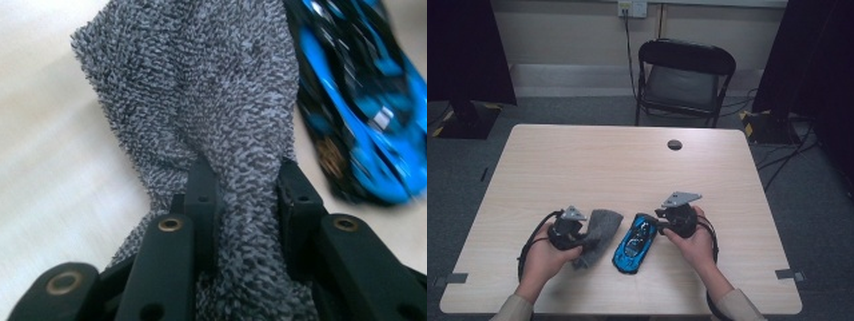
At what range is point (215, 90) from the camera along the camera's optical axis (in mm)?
94

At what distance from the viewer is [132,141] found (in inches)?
3.93

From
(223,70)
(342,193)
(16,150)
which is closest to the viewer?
(223,70)

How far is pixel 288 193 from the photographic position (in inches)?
3.04

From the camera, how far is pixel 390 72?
146mm

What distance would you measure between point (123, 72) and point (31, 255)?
0.271 ft

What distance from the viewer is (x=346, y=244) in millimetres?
62

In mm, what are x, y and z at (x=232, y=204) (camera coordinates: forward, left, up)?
(81, -5, -12)

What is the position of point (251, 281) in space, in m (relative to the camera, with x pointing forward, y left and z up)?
(0.072, -0.010, -0.030)

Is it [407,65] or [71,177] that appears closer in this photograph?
[71,177]

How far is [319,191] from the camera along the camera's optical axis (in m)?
0.148

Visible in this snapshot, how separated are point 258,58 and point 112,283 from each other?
76 mm

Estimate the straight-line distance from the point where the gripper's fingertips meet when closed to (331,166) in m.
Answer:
0.062

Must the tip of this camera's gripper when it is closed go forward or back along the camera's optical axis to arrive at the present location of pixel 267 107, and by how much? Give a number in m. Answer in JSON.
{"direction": "back", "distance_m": 0.025}

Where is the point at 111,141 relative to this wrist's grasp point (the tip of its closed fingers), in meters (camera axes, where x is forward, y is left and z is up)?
(0.025, 0.058, 0.017)

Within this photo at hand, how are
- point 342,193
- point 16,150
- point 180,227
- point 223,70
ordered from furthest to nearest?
1. point 342,193
2. point 16,150
3. point 223,70
4. point 180,227

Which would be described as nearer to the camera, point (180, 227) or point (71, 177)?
point (180, 227)

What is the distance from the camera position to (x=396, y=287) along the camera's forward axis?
1.98 inches

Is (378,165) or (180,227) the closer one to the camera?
(180,227)

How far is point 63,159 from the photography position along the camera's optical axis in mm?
131

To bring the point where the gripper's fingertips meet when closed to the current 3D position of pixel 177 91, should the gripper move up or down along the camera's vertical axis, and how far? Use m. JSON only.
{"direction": "up", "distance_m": 0.031}

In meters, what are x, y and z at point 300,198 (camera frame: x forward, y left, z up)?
(0.075, -0.023, -0.010)

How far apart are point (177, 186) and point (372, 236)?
59 mm

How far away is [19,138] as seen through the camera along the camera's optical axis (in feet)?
0.430

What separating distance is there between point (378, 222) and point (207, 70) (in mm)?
119

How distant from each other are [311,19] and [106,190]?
134mm

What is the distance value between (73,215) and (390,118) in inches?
6.10
